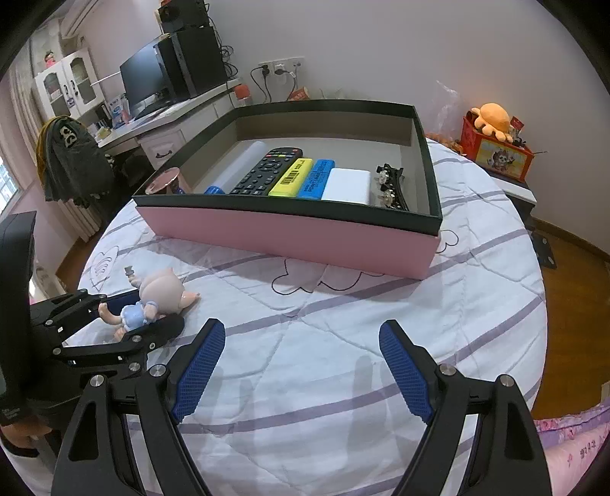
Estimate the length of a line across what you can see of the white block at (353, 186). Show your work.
Real size: about 3.8 cm
Endpoints: (326, 183), (370, 188)
Apparent size = sqrt((370 - 326)^2 + (188 - 183)^2) = 44 px
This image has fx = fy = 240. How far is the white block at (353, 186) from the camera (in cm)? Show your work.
Depth = focal length * real size / apparent size = 240 * 3.8 / 44 = 20.7 cm
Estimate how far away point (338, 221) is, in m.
0.141
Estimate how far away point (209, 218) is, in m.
0.181
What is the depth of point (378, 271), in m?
0.165
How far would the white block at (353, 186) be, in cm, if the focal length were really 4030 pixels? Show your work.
Depth = focal length * real size / apparent size = 4030 * 3.8 / 44 = 348.0 cm
